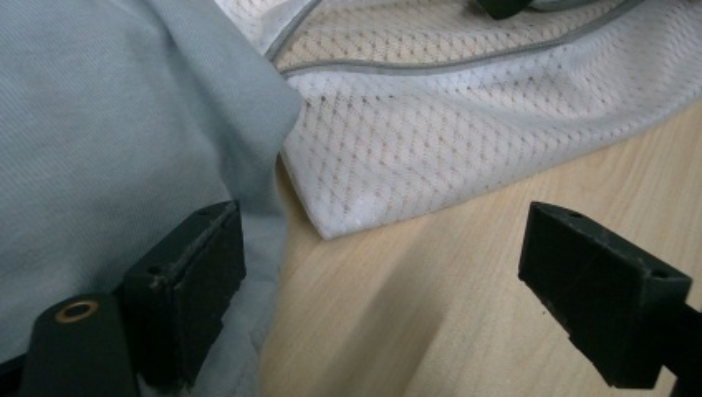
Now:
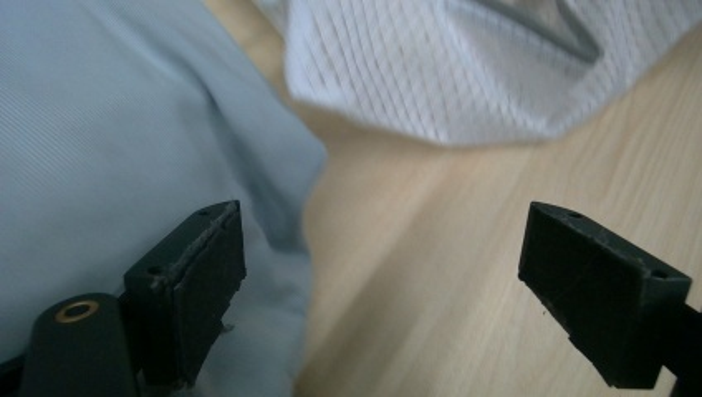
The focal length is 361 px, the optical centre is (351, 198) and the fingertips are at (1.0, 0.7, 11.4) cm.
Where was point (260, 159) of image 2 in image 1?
[227, 107]
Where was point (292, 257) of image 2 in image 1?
[263, 221]
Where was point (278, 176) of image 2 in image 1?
[248, 127]
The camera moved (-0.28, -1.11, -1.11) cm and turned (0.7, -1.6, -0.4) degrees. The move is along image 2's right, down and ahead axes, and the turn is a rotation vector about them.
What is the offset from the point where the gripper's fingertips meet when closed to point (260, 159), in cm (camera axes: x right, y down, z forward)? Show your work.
In image 1: (227, 107)
Lens distortion: small
With the camera's turn undone = (227, 107) rotated by (-0.7, 1.6, 0.4) degrees = (239, 112)
Shift in y = 112 - 159 = -47 px
Pixels from centre = 112 - 198 = -86 px
Depth = (focal length * move down - pixels from centre * move ahead) / shift = (361 * (-1.11) - (-86) * (-1.11)) / (-47) = (-400.71 - 95.46) / (-47) = -496.17 / (-47) = 10.6 cm
Right of the camera = (x - centre x) * depth / focal length = (260 - 351) * 10.6 / 361 = -2.7 cm
Down from the camera = (y - centre y) * depth / focal length = (159 - 198) * 10.6 / 361 = -1.1 cm
From the fingertips = (right, down, depth) - fingertips = (-2.7, -1.1, 10.6) - (1.0, 0.7, 11.4) = (-3.7, -1.8, -0.8) cm
Between the fingers? no
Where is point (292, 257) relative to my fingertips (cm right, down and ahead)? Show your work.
In image 1: (263, 221)
Lens distortion: small
With the camera's turn undone = (263, 221) rotated by (-0.7, 1.6, 0.4) degrees = (273, 225)
Shift in y = 225 - 257 = -32 px
Pixels from centre = 225 - 198 = 27 px
Depth = (focal length * move down - pixels from centre * move ahead) / shift = (361 * (-1.11) - 27 * (-1.11)) / (-32) = (-400.71 - (-29.97)) / (-32) = -370.74 / (-32) = 11.6 cm
Right of the camera = (x - centre x) * depth / focal length = (292 - 351) * 11.6 / 361 = -1.9 cm
Down from the camera = (y - centre y) * depth / focal length = (257 - 198) * 11.6 / 361 = 1.9 cm
From the fingertips = (right, down, depth) - fingertips = (-1.9, 1.9, 11.6) - (1.0, 0.7, 11.4) = (-2.9, 1.2, 0.2) cm
Between the fingers? maybe
